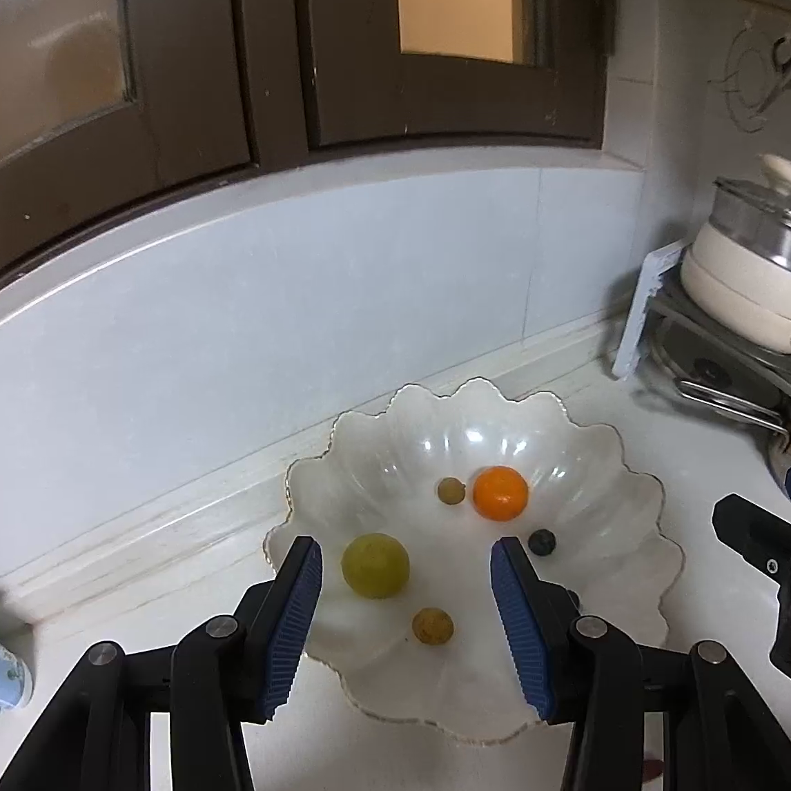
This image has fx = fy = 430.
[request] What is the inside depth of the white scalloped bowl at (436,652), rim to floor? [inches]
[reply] 2.3
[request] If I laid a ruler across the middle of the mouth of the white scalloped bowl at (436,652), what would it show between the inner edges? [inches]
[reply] 10.3
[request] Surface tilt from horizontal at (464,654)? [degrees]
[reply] 6
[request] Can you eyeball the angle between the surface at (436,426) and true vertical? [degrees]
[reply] 41
